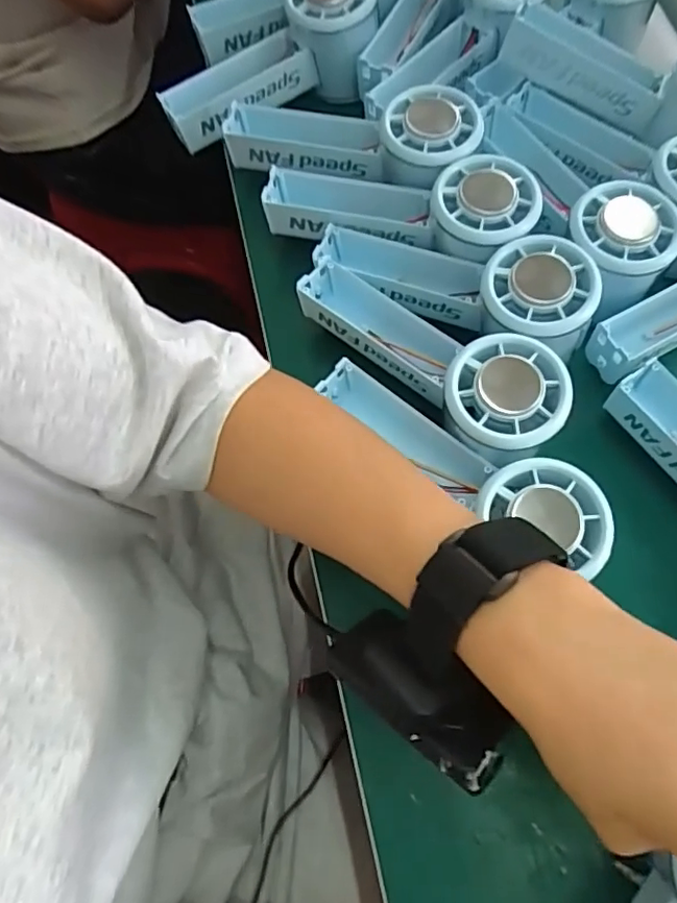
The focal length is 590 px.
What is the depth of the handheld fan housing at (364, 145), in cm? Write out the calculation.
Edge pixels: (228, 155), (484, 129)
Physical size ~ 15.1 cm
Apparent size = sqrt((484 - 228)**2 + (155 - 129)**2) = 257 px
Depth = focal length * physical size / apparent size = 590 * 15.1 / 257 = 34.7 cm
